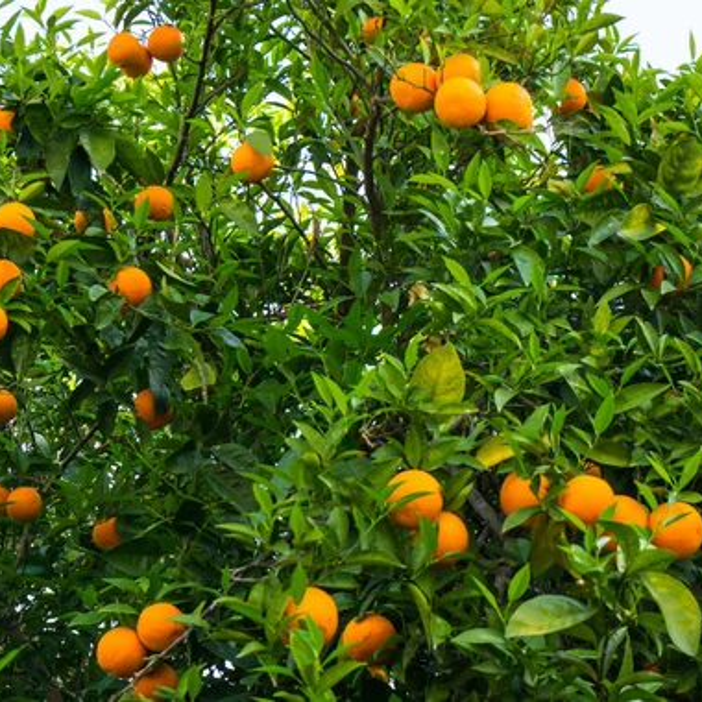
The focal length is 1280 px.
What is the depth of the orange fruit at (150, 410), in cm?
285.0
